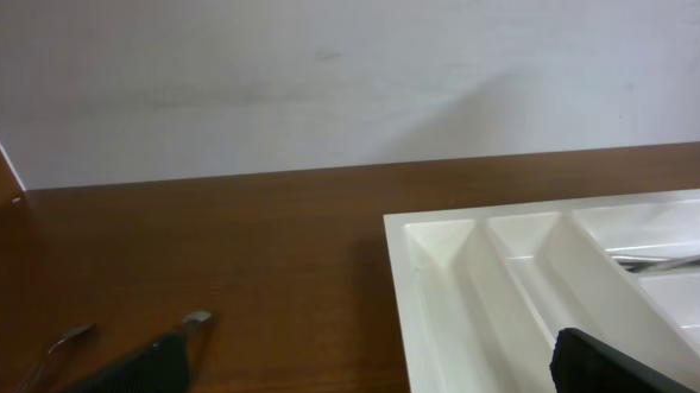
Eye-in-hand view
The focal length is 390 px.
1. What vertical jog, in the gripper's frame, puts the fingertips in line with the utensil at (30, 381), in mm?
The gripper should go 172mm down.
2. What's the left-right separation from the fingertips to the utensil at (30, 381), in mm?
It's 263mm left.
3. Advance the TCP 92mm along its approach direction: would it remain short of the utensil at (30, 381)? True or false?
true
